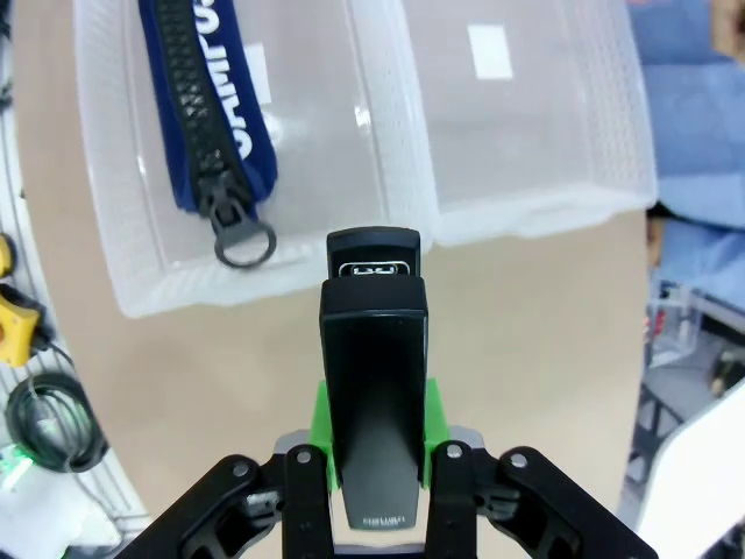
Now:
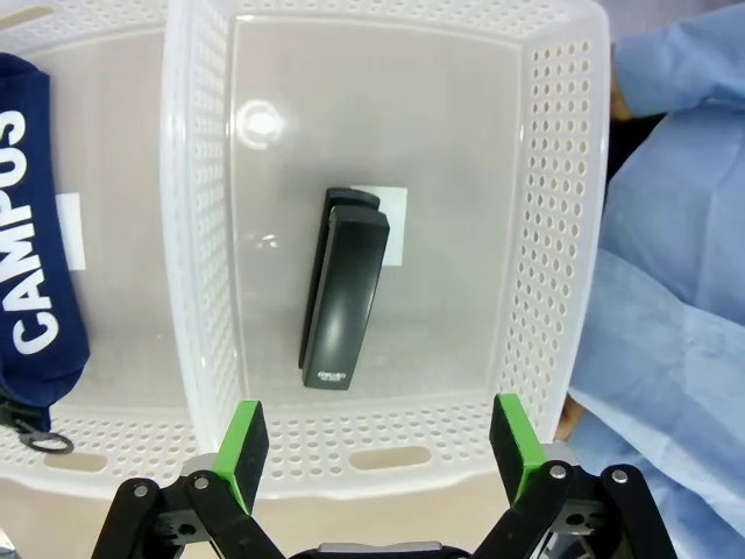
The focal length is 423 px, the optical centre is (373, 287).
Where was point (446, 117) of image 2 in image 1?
out of view
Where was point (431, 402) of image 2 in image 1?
[558, 187]
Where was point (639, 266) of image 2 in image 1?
[665, 86]
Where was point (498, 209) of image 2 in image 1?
[563, 40]
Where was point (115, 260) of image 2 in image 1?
[300, 91]
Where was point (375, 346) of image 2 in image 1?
[509, 142]
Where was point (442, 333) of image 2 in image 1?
[552, 131]
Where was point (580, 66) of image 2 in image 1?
out of view
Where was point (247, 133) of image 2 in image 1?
out of view
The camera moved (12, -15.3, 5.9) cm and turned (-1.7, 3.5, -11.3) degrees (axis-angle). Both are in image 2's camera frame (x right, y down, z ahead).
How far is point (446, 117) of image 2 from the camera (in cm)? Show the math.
Match in image 1: out of view, so can't triangulate
Depth ≈ 24.5 cm
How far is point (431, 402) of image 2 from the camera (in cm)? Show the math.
Match in image 1: (558, 187)
Lens distortion: too large to triangulate
Depth ≈ 30.1 cm
